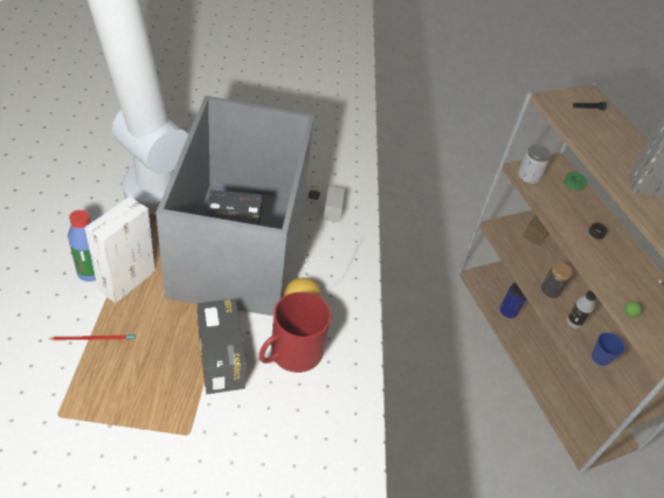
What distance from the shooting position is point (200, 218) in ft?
3.552

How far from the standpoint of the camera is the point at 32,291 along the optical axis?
122.5cm

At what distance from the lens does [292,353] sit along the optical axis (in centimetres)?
113.4

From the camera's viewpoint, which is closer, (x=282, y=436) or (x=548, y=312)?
(x=282, y=436)

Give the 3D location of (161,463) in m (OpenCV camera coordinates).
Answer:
(-0.250, 0.317, 1.053)

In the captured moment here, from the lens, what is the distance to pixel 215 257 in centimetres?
114.4

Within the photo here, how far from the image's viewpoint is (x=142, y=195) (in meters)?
1.351

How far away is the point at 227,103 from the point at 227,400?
52.6 centimetres

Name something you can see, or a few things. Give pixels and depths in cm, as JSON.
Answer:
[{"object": "bottle", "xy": [81, 246], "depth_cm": 118.0}, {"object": "box", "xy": [120, 248], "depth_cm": 115.4}, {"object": "pencil", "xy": [92, 337], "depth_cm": 117.1}]

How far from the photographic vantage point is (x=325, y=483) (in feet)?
3.473

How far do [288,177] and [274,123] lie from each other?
0.436 feet

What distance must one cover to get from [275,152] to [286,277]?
243 millimetres

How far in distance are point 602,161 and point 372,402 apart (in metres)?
1.026

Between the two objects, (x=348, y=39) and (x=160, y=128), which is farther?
(x=348, y=39)

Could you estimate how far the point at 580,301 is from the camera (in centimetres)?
204.4

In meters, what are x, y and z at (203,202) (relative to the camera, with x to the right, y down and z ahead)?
(-0.253, -0.092, 1.402)

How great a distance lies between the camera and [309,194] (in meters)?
1.451
